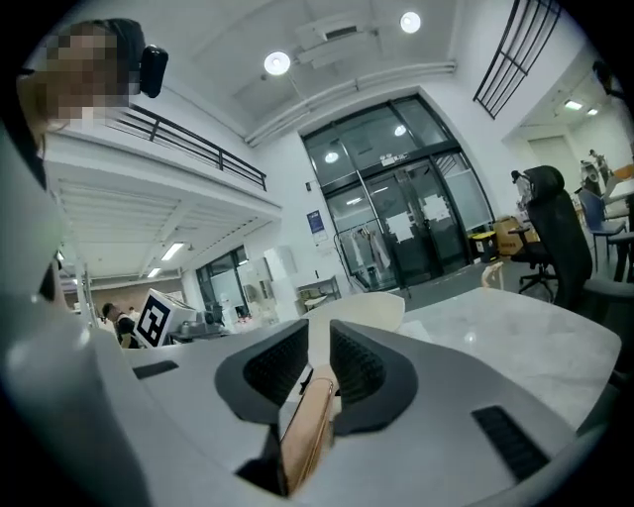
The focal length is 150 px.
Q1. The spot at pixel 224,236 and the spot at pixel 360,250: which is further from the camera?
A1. the spot at pixel 224,236

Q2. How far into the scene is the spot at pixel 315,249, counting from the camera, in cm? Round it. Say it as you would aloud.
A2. three hundred six centimetres

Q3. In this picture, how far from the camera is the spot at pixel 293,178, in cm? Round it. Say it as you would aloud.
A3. three hundred twenty-four centimetres

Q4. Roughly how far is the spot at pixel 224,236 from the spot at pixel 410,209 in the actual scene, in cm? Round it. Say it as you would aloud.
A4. four hundred sixty centimetres

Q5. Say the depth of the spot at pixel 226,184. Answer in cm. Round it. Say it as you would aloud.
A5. one hundred ninety-six centimetres

